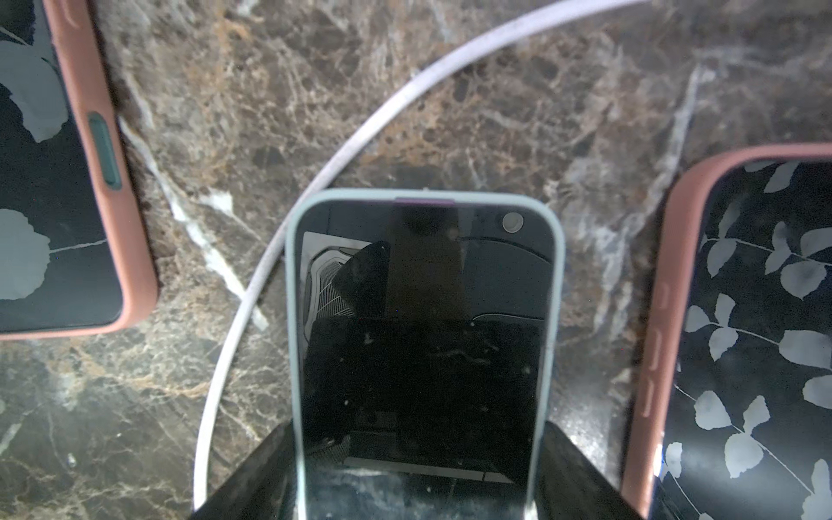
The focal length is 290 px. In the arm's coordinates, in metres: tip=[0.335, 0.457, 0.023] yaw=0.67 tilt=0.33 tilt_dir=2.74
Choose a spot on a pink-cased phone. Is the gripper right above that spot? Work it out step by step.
Pink-cased phone: pixel (683, 250)
Where the gripper would land: (413, 433)
Offset right in the image ≈ 0.071 m
Offset up in the image ≈ 0.057 m
Image right, in the arm's axes = (cos(yaw), sin(yaw)) = (cos(0.67), sin(0.67)) = (0.784, 0.621)
Image up, in the arm's axes = (-sin(yaw), cos(yaw)) = (-0.621, 0.784)
Move = offset right · image right + offset up · image up = 0.071 · (0.784, 0.621) + 0.057 · (-0.621, 0.784) = (0.020, 0.089) m
New position = tip + move = (0.335, 0.457) + (0.020, 0.089) = (0.355, 0.546) m
Length of the move = √(0.020² + 0.089²) = 0.091 m
Lined up (within 0.02 m)? 0.091 ≥ 0.02, so no
